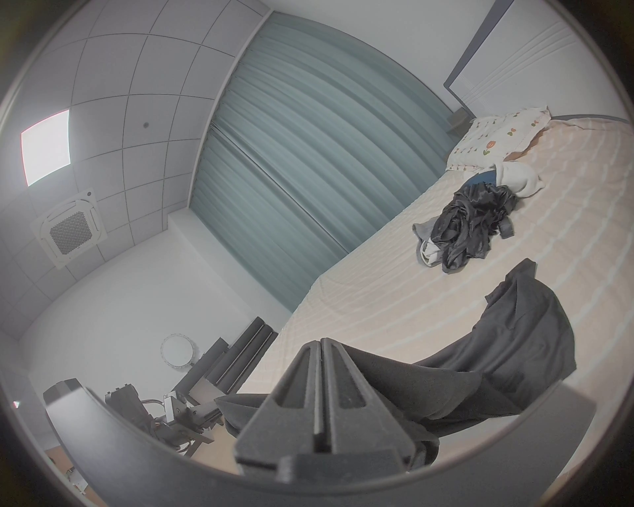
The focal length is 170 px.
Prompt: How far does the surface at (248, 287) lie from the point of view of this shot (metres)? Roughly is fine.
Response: 2.75 metres

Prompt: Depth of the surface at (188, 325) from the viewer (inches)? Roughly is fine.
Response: 84 inches

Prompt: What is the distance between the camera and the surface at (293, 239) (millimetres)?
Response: 2178 millimetres

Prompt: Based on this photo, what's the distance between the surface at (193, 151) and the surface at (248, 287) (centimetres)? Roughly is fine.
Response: 233 centimetres

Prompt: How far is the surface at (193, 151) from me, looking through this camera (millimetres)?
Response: 1943 millimetres

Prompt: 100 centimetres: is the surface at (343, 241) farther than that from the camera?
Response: Yep

